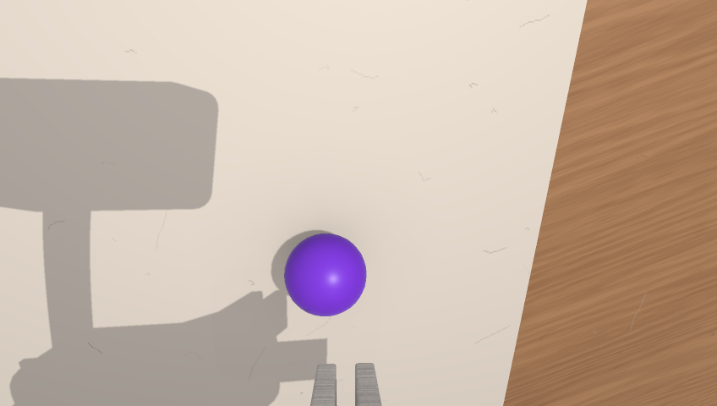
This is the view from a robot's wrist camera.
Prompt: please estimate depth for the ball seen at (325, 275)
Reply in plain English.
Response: Depth: 17.3 centimetres.

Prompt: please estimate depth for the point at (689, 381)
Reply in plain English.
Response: I'd say 29.4 centimetres.

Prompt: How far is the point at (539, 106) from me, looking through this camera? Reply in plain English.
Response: Close to 18.9 centimetres.

